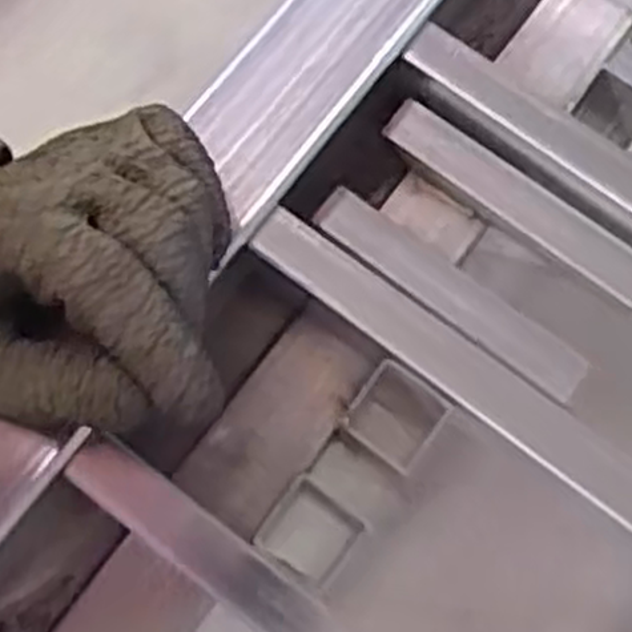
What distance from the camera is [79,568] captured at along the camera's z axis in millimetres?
404

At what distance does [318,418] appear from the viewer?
0.416 meters

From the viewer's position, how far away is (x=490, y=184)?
41.3 cm

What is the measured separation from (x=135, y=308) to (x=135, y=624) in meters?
0.150

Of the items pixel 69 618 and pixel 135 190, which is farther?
pixel 69 618

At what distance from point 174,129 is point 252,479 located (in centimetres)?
13.7

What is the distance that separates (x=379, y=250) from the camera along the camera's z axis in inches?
16.02

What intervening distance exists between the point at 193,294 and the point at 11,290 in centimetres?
5.9

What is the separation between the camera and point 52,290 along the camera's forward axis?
0.310m

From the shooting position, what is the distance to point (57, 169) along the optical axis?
33.4 cm

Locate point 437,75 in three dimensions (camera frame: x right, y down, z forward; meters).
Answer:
(0.048, -0.095, 0.407)

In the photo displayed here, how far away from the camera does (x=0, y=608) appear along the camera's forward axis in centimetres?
40.0

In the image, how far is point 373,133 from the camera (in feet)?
1.407

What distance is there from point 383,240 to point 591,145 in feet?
0.292

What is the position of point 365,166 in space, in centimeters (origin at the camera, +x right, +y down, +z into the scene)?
(2.1, -6.2, 43.4)

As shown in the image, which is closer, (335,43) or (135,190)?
(135,190)

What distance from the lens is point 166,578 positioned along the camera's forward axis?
1.328 feet

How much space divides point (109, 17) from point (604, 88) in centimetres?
138.8

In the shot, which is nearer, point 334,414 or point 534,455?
point 534,455

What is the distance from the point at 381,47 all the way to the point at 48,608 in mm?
242

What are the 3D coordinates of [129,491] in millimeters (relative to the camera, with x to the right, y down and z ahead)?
(-63, 59, 372)

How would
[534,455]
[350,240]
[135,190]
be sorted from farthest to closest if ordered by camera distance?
[350,240]
[534,455]
[135,190]

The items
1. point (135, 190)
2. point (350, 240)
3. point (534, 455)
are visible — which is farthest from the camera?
point (350, 240)
